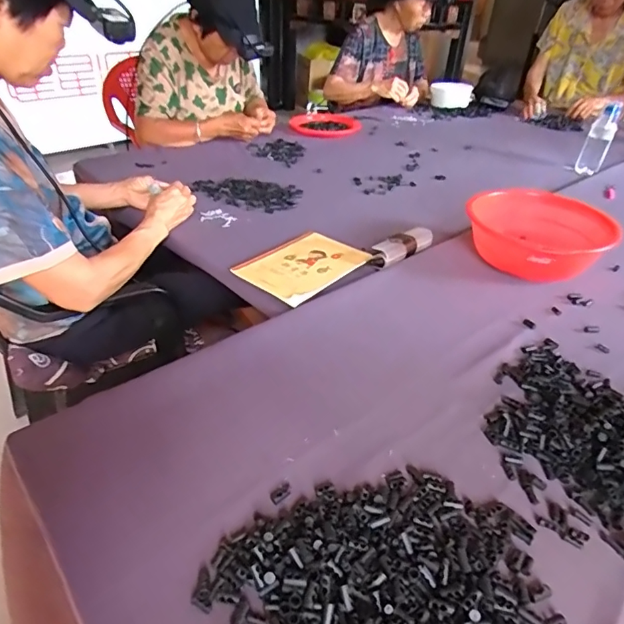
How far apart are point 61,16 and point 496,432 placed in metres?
0.804

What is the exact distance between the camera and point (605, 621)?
377mm

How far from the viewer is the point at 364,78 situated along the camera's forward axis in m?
2.048

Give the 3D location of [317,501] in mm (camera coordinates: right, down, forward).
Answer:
(5, 177, 444)

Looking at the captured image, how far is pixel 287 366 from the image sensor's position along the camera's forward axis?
1.931 ft

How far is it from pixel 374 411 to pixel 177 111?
50.22 inches

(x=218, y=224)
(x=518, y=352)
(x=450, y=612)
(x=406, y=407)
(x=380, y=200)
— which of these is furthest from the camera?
(x=380, y=200)

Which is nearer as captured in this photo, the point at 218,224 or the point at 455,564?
the point at 455,564

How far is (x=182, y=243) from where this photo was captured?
95.5cm

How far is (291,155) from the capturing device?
1391 millimetres

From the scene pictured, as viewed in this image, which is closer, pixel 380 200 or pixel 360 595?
pixel 360 595

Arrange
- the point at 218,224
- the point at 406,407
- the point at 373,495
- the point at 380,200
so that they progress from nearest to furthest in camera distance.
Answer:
the point at 373,495 < the point at 406,407 < the point at 218,224 < the point at 380,200

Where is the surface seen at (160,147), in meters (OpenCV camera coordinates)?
(-0.454, -0.496, 1.435)

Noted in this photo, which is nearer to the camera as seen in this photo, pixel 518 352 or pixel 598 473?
pixel 598 473

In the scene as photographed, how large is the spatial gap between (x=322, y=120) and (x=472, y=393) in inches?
53.76

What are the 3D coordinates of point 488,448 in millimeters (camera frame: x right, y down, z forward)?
(190, 147, 513)

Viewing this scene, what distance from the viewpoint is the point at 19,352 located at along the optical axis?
32.46 inches

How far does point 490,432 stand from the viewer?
528 mm

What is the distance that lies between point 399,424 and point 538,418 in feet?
0.500

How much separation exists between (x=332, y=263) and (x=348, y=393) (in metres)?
0.327

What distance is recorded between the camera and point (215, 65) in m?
1.485

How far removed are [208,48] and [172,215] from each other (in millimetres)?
767

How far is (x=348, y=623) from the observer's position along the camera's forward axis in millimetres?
357
